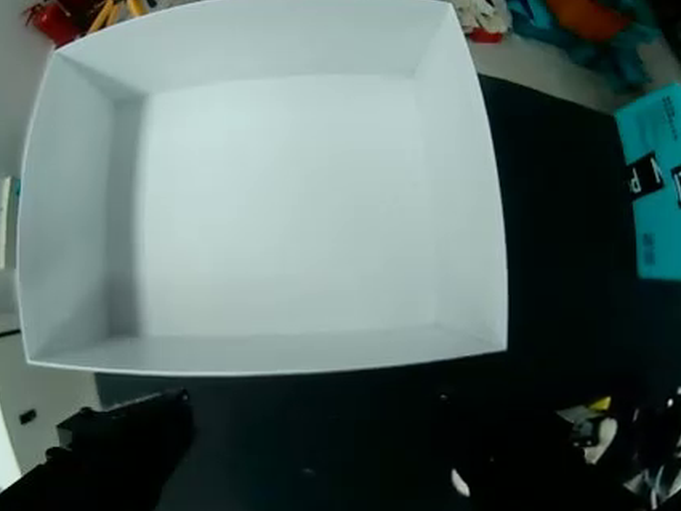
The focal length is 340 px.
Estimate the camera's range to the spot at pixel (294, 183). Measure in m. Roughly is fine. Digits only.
0.35
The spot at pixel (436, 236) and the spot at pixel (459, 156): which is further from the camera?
spot at pixel (436, 236)
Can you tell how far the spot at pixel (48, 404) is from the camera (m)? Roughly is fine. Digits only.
0.55
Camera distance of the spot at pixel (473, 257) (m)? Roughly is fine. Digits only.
0.26
